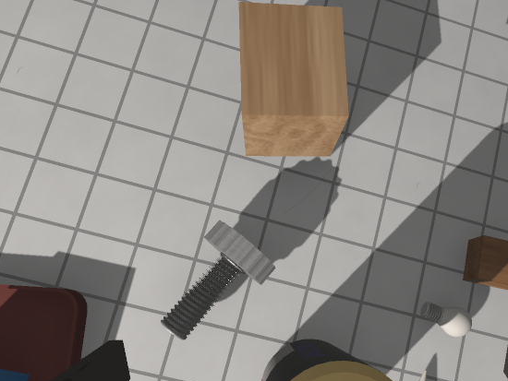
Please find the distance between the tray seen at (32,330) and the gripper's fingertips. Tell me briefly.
I estimate 0.235 meters.
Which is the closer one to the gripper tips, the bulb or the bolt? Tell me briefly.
My pick is the bolt.
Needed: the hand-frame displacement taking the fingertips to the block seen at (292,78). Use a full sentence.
The move is 0.013 meters left, 0.081 meters up and 0.163 meters forward.
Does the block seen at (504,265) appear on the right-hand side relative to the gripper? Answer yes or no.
Yes.
